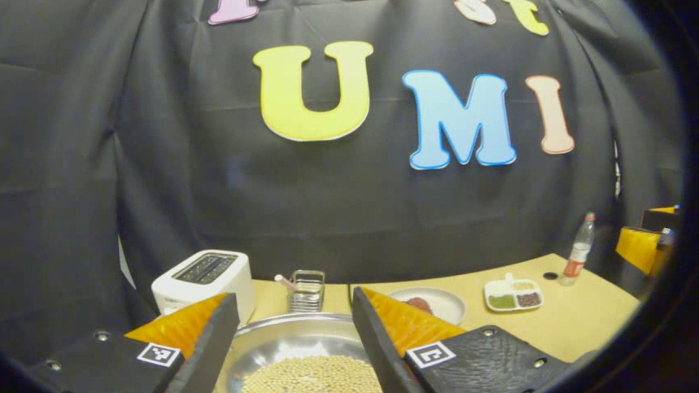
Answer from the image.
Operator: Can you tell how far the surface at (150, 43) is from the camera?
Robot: roughly 0.571 m
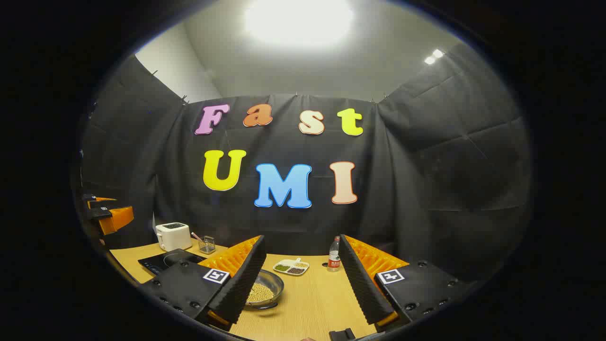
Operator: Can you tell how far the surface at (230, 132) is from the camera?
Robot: roughly 1.031 m
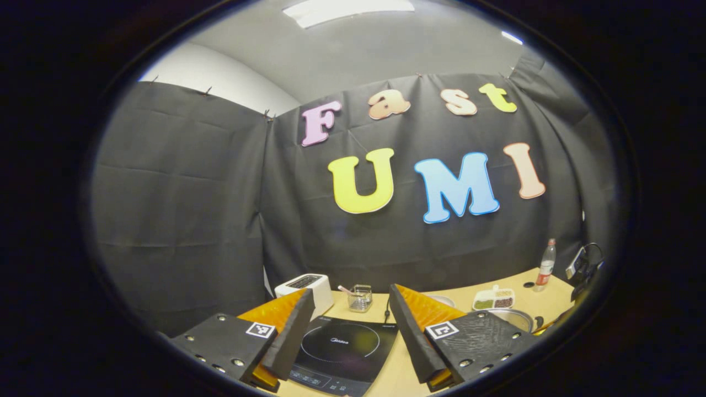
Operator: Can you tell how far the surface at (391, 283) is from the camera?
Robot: roughly 0.767 m
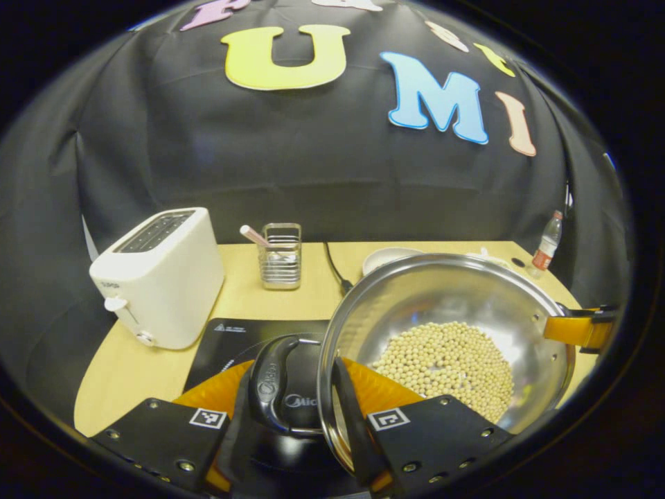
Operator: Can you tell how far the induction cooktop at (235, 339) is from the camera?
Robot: roughly 0.240 m
